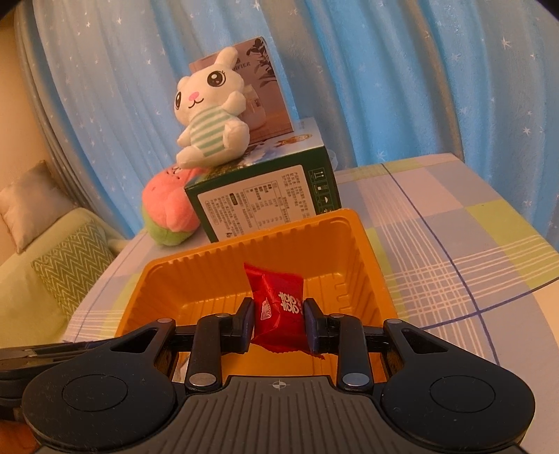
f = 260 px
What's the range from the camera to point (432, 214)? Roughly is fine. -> 33 cm
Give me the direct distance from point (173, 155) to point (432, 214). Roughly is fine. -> 77 cm
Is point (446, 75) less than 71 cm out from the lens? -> yes
